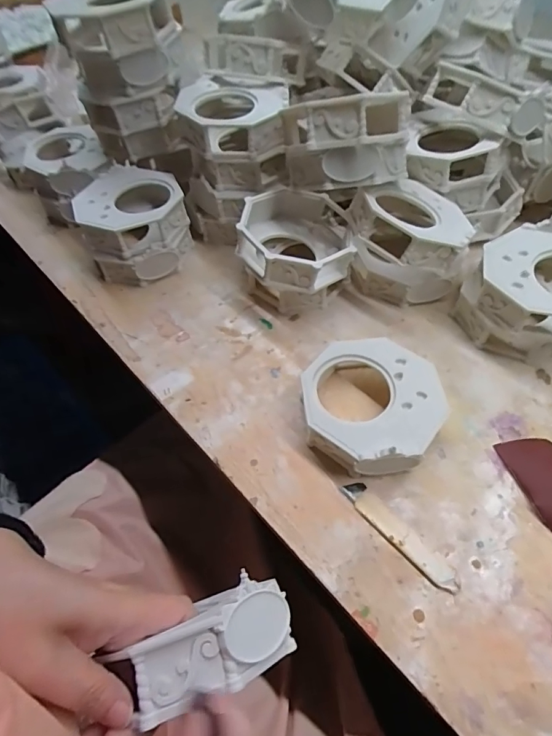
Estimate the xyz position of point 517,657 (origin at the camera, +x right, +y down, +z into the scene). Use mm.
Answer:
(158, 189, 273)

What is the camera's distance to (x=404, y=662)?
0.274 metres

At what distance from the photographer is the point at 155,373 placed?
423 mm

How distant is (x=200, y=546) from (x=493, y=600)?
1.091 feet

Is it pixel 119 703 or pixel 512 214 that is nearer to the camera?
pixel 119 703

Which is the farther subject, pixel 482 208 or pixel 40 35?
pixel 40 35

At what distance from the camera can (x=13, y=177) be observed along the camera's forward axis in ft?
2.125

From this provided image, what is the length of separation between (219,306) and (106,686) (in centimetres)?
34.8

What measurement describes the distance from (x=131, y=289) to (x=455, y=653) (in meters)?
0.462

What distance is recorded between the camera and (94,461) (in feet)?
1.878

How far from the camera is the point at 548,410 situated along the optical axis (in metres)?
0.376

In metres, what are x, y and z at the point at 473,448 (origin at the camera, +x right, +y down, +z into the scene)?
(0.169, 0.069, 0.358)

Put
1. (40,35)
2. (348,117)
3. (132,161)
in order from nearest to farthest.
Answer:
(348,117) → (132,161) → (40,35)

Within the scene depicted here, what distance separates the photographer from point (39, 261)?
21.03 inches

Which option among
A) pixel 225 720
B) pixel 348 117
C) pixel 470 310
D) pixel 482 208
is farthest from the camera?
pixel 482 208

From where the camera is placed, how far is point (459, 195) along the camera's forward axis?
457 millimetres

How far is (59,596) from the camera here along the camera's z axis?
224 millimetres

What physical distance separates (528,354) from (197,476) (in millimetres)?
411

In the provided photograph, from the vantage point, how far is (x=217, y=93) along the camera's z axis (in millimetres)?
474

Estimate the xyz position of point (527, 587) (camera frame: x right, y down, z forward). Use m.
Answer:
(0.178, 0.156, 0.297)

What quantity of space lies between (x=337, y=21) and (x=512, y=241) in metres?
0.272

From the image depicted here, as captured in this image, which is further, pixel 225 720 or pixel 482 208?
pixel 482 208

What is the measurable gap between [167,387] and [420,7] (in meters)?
0.453
